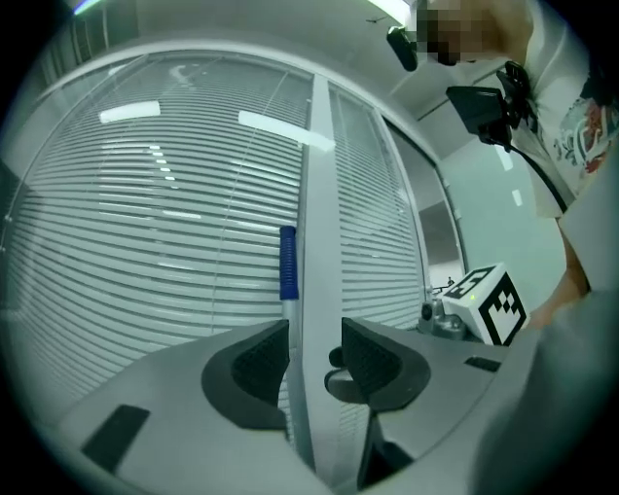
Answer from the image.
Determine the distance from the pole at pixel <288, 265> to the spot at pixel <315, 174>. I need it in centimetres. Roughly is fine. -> 28
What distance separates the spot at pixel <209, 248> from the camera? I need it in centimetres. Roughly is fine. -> 25
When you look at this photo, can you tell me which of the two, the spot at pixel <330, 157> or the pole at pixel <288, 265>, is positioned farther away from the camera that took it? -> spot at pixel <330, 157>
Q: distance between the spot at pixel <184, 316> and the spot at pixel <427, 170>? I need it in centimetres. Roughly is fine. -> 203
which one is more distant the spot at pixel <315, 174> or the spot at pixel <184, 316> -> spot at pixel <315, 174>
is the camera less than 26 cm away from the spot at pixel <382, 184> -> No.
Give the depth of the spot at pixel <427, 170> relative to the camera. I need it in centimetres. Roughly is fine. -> 120
